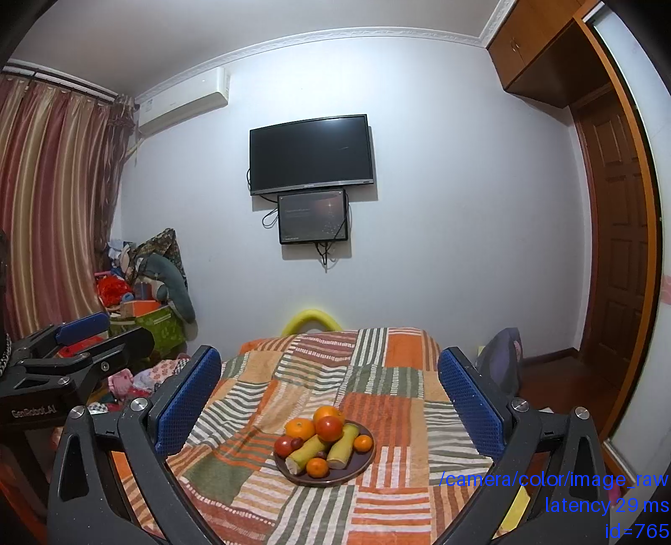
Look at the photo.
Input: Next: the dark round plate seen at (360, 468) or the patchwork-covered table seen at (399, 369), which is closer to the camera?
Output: dark round plate
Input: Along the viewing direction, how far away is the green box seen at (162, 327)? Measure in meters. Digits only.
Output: 1.46
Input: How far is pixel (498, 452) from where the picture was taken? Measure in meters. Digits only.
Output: 0.06
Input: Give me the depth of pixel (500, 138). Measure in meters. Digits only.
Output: 1.25
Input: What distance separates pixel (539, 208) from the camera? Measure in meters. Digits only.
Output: 1.28
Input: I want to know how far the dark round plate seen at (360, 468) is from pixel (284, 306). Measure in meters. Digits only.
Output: 1.31
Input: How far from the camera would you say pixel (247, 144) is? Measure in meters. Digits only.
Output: 1.48
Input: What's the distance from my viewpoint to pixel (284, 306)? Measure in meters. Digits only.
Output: 1.61
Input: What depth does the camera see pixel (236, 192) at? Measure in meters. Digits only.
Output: 1.54
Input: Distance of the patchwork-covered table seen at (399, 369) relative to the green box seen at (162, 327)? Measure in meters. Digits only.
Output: 1.52
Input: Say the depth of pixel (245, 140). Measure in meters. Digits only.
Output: 1.48
